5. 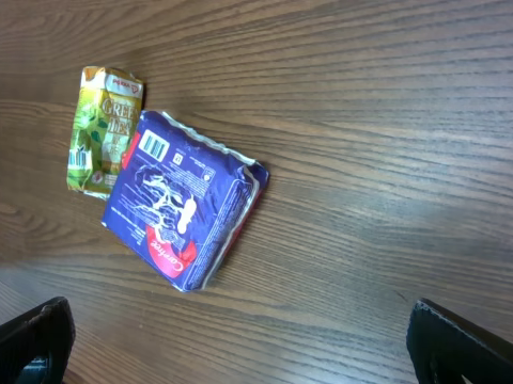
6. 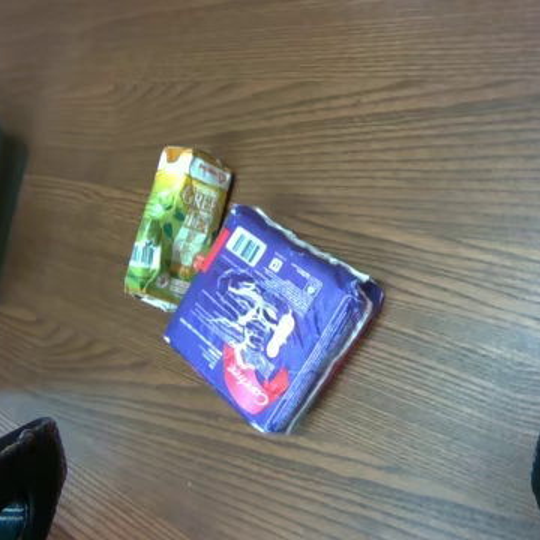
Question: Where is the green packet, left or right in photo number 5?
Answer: left

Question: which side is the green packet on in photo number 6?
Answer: left

